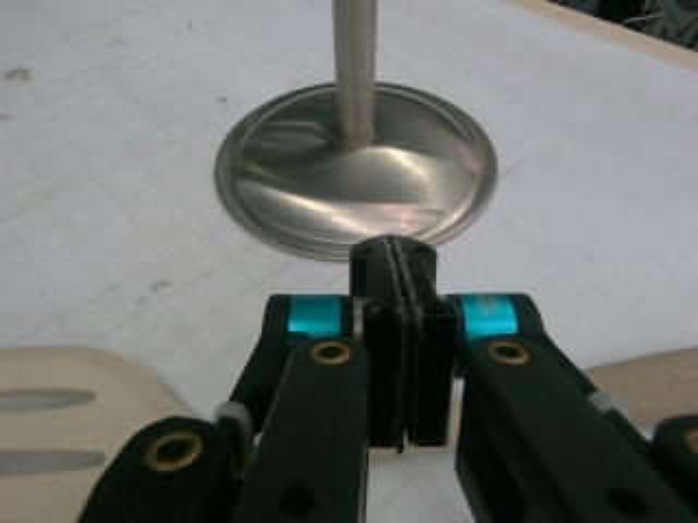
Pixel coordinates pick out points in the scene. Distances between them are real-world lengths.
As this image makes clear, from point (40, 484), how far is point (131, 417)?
2.8 cm

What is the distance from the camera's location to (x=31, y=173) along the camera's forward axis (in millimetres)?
252

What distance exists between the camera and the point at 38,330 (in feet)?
0.61

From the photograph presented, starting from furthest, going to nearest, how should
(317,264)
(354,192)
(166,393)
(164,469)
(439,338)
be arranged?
(354,192), (317,264), (166,393), (439,338), (164,469)

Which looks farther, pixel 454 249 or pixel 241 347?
pixel 454 249

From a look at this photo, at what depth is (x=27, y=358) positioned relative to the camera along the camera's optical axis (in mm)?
146

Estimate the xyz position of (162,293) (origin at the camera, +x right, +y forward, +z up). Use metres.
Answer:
(-0.079, 0.198, -0.013)

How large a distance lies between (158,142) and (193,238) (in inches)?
3.29

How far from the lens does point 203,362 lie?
0.581 ft

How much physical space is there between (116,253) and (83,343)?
0.05 meters

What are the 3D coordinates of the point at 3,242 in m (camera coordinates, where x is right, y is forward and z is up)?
(-0.163, 0.219, 0.009)

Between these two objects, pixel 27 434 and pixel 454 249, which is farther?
pixel 454 249

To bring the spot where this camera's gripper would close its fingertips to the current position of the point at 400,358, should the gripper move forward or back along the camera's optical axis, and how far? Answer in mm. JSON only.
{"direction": "back", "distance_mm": 39}

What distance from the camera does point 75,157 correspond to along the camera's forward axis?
0.853 feet

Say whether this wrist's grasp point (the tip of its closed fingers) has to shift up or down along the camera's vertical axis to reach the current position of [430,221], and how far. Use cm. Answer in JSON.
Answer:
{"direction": "up", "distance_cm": 2.5}

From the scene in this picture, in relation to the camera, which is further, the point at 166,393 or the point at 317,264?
the point at 317,264

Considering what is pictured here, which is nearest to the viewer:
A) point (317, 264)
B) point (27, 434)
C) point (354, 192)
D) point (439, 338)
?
point (439, 338)

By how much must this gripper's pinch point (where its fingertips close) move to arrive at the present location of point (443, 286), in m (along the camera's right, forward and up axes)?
(0.033, 0.086, -0.004)

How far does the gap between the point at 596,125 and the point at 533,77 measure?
0.06 metres

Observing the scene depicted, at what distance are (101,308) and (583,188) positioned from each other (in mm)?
229

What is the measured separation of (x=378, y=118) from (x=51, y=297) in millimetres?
184

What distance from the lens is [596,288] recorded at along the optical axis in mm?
197

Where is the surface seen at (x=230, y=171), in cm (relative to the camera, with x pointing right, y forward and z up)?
(-6.2, 24.6, 4.7)

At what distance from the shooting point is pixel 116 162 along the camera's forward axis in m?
0.26

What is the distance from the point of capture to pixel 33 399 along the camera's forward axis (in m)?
0.17

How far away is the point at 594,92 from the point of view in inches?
11.51

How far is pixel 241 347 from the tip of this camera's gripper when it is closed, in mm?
88
